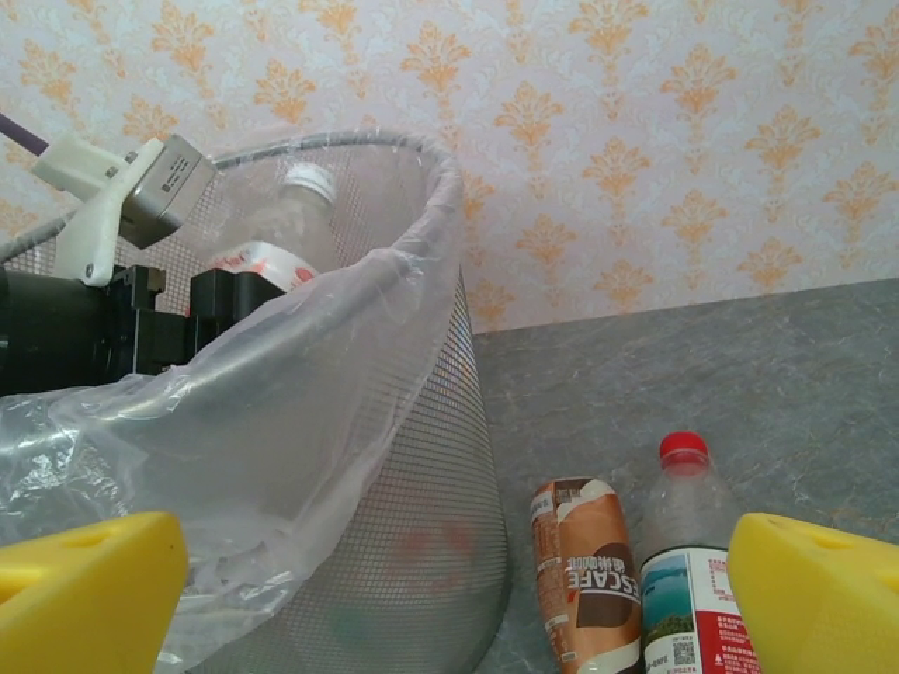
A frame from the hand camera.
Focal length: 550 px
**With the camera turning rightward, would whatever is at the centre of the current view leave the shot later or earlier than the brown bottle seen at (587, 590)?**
earlier

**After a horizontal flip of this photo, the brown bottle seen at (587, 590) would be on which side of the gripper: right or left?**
left

